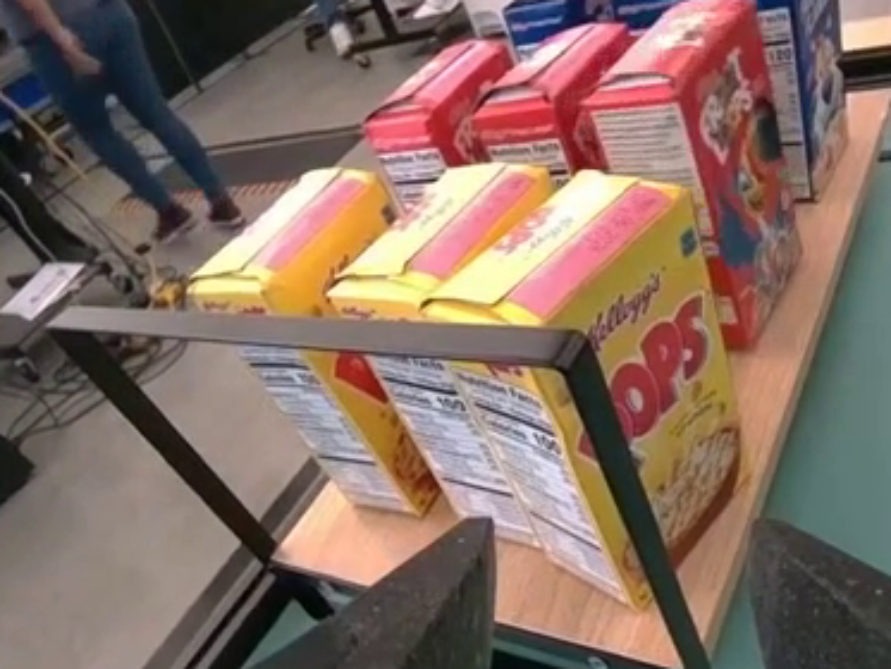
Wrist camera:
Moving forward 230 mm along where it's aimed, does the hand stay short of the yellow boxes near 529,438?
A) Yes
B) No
B

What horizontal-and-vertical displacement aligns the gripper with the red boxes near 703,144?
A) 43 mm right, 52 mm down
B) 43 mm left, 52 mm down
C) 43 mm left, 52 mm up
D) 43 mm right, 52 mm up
D

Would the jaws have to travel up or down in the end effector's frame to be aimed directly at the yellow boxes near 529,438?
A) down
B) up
A

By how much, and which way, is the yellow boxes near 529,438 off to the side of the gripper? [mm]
18 mm left

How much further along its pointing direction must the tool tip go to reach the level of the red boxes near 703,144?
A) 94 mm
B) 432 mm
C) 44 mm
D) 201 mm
D

